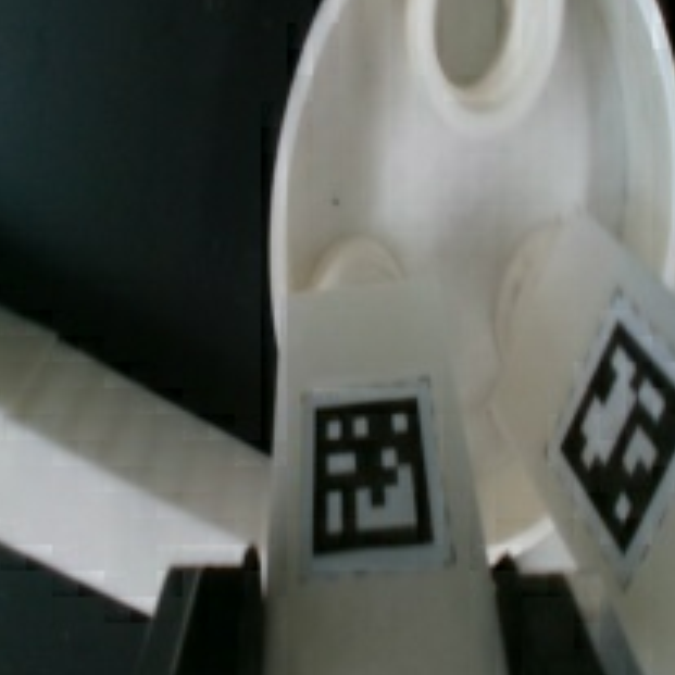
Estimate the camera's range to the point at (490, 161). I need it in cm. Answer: The point at (490, 161) appears at a camera distance of 14.7 cm.
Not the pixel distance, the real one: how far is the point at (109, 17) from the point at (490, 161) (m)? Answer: A straight line from the point at (109, 17) to the point at (490, 161) would be 0.107 m long.
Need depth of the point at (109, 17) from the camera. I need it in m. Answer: The estimated depth of the point at (109, 17) from the camera is 0.138 m.
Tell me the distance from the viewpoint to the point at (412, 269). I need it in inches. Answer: The point at (412, 269) is at a depth of 5.9 in.
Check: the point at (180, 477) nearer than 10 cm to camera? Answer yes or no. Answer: no
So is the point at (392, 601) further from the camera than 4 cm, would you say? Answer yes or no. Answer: yes
